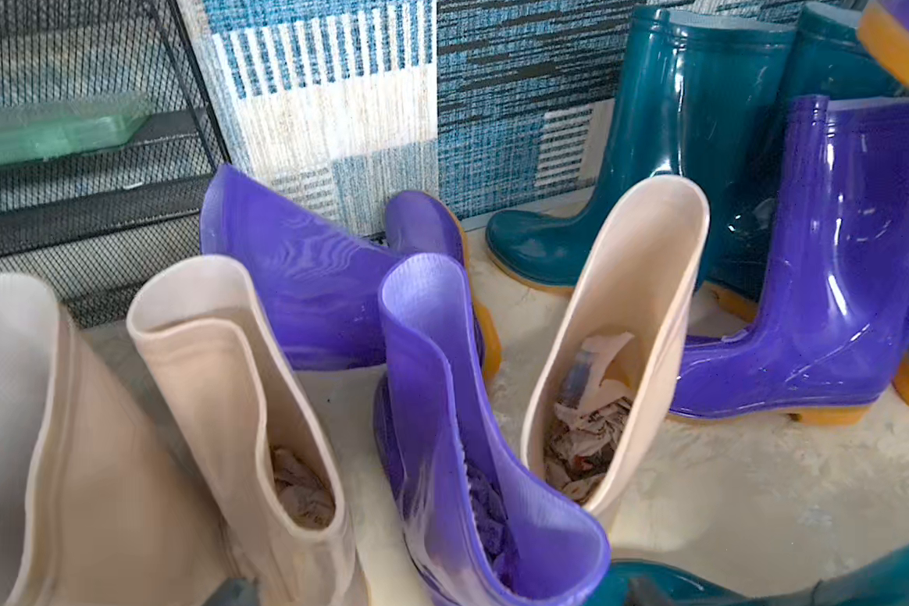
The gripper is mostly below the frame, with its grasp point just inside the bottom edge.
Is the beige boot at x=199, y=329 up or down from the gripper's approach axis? down
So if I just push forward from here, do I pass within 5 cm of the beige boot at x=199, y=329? no
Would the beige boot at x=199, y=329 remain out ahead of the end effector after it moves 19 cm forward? no
